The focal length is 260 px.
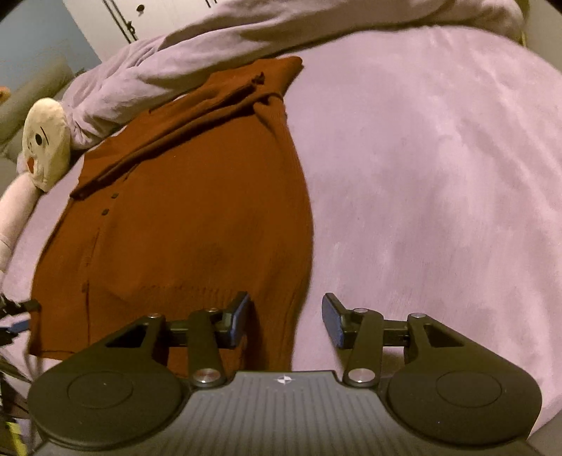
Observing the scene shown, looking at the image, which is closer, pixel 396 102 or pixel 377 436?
pixel 377 436

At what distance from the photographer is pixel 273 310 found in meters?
0.139

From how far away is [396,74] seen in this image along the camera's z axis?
24.6 cm

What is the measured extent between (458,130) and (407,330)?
0.180 m

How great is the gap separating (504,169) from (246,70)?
1.359ft

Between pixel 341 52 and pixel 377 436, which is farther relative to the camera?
pixel 341 52

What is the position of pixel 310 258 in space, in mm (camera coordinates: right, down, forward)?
(15, 13, 152)

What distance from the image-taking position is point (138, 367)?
54 millimetres

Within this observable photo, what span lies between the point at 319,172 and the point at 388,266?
91 mm

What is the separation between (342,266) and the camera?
0.144 m

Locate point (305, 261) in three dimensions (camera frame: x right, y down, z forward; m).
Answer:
(0.012, 0.014, 0.151)

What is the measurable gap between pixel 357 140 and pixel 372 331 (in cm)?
16.6

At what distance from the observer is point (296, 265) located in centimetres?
15.2

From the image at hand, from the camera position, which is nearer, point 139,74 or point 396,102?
point 396,102

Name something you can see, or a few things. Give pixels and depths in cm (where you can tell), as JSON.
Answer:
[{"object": "cream plush toy", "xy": [44, 143]}, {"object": "cover", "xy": [438, 175], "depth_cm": 15.3}]

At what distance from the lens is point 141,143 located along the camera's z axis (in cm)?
32.1

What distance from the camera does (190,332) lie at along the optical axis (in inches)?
3.08

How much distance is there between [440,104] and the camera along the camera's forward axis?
0.636 feet
